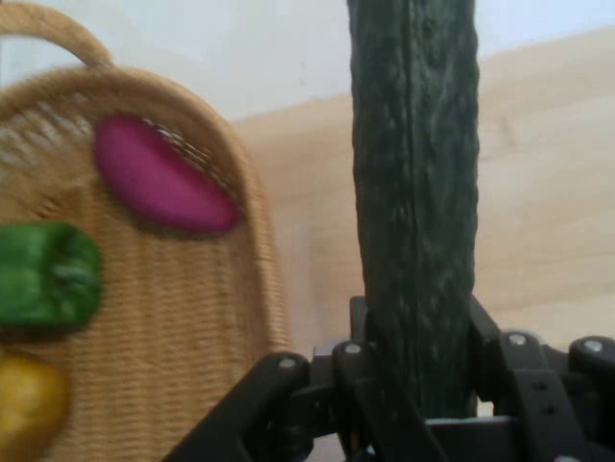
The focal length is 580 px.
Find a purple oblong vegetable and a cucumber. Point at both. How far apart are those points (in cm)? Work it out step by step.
Purple oblong vegetable: at (160, 179), depth ~ 36.2 cm
Cucumber: at (414, 192), depth ~ 13.9 cm
Offset in the image plane ~ 11.9 cm
Depth offset = 36.2 - 13.9 = 22.3 cm
Total distance = sqrt(offset in the image plane**2 + depth offset**2) = sqrt(11.9**2 + 22.3**2) = 25.3 cm
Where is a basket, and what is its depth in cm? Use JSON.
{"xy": [192, 318], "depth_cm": 37.5}
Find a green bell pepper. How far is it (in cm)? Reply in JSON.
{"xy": [45, 272], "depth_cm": 34.2}
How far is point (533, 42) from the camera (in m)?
0.380
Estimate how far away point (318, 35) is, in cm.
41.2
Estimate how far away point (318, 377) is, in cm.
13.8
